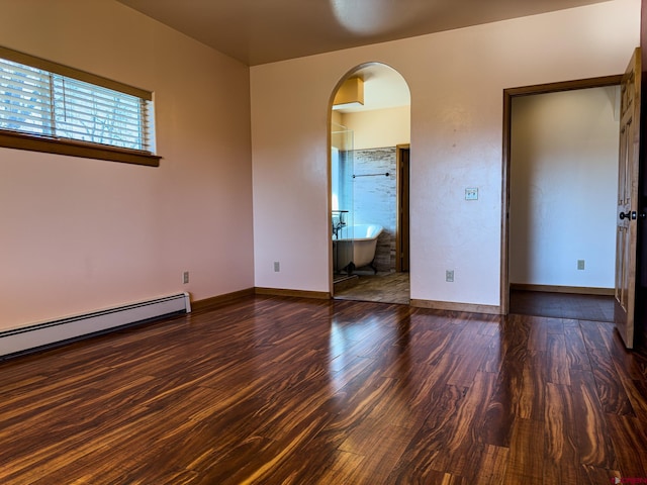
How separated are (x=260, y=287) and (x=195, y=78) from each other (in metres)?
2.31

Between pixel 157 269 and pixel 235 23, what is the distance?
7.29ft

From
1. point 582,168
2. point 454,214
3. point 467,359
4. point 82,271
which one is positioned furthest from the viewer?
point 582,168

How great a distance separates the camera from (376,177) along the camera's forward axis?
23.0ft

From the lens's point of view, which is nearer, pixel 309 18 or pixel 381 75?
pixel 309 18

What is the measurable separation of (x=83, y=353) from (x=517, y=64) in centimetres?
403

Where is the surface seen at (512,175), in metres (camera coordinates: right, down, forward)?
(2.22, -0.79, 5.14)

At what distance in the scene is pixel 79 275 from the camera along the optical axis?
3.15m

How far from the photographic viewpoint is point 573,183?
4.84 meters

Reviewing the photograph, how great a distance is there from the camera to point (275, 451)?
5.28 feet

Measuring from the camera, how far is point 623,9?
3391mm

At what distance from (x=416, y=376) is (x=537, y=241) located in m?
3.40

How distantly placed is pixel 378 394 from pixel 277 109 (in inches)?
141

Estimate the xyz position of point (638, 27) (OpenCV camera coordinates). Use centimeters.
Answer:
(243, -166, 337)

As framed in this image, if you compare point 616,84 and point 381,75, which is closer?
point 616,84

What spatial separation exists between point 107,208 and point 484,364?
2874 millimetres

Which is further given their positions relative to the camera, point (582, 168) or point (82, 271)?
point (582, 168)

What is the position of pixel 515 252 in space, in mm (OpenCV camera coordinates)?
(2261, 113, 5164)

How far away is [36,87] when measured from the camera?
2.89 m

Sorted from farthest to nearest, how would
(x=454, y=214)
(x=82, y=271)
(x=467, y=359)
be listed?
(x=454, y=214) > (x=82, y=271) > (x=467, y=359)

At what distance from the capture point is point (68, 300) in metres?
3.09

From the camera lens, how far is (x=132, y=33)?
3520mm

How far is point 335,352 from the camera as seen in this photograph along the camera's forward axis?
279 centimetres
